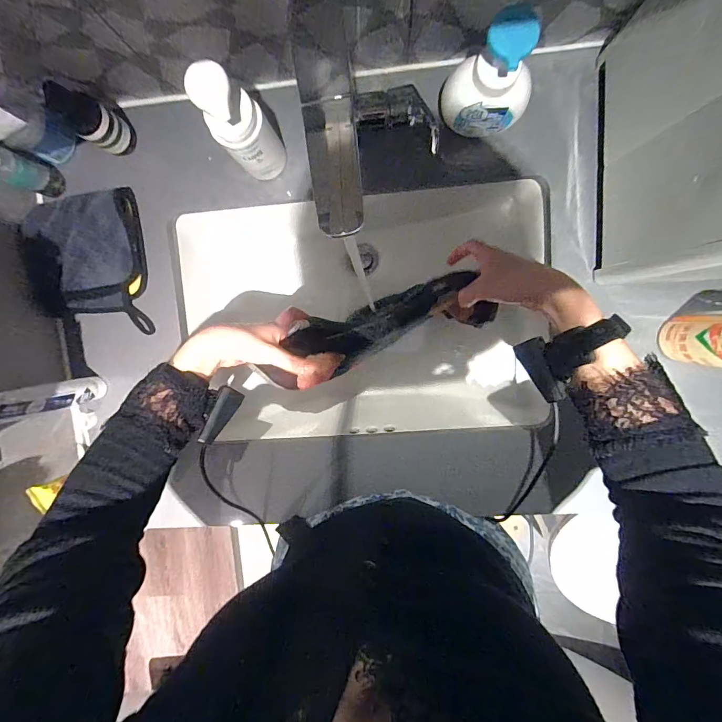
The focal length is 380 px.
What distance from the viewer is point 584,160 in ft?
1.568

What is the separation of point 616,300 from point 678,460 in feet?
0.973

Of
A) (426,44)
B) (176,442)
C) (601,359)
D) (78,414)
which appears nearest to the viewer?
(601,359)

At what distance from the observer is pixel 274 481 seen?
551 millimetres

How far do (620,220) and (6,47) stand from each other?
2.166ft

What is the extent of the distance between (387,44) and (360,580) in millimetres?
547

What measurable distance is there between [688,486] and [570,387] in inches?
4.71

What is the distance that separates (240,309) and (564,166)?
0.512 m

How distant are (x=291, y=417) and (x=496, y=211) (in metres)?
0.463

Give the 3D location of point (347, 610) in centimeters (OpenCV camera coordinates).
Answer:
(-0.9, 15.8, 24.3)

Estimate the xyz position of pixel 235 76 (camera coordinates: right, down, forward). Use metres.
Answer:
(-0.156, -0.355, 0.477)

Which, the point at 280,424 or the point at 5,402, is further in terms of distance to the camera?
the point at 280,424

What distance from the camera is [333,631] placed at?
22.7 centimetres

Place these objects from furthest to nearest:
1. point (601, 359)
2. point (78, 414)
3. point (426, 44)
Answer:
point (78, 414) > point (426, 44) > point (601, 359)

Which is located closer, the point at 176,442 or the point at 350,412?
the point at 176,442

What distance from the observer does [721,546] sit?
0.237m

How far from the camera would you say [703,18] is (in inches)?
12.52

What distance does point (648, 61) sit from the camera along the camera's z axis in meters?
0.372

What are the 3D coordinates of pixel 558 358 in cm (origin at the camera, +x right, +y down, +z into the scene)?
(19.3, -0.3, 37.3)

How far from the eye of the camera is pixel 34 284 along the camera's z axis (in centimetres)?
51.5

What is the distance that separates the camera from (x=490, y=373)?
62.4 cm

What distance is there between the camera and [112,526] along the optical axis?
0.298 meters

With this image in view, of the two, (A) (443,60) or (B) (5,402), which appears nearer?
(B) (5,402)
